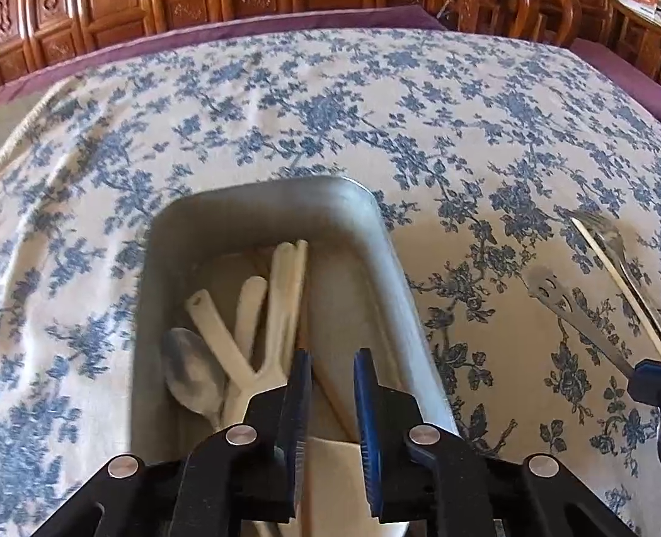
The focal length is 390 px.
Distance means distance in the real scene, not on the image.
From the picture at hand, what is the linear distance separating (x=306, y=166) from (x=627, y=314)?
0.275 m

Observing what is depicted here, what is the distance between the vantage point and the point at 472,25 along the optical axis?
834 mm

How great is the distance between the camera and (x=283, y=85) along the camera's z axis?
0.406 meters

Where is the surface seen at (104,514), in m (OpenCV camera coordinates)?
(-0.040, 0.044, 0.050)

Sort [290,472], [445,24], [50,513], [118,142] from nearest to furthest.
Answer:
[290,472], [50,513], [118,142], [445,24]

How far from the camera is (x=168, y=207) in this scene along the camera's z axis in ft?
0.650

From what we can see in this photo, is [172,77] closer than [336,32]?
Yes

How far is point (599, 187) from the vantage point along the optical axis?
30.4 centimetres

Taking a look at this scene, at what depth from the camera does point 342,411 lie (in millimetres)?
185

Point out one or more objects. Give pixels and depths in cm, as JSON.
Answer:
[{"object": "metal spoon", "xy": [567, 309], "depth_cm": 22.0}, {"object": "metal tray", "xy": [385, 239], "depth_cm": 18.6}, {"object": "floral table", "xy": [270, 119], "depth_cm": 35.8}, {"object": "grey spoon", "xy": [192, 372], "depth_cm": 17.7}]

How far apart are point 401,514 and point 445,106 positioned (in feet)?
1.331

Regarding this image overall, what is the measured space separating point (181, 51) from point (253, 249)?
0.464 metres

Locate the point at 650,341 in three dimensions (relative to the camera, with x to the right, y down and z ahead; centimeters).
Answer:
(22.5, 5.2, 20.0)

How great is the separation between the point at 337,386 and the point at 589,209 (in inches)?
10.40

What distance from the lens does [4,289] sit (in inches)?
8.82

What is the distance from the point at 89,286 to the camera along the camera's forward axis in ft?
0.763

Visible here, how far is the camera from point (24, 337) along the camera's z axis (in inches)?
8.04

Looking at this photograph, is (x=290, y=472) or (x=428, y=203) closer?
(x=290, y=472)
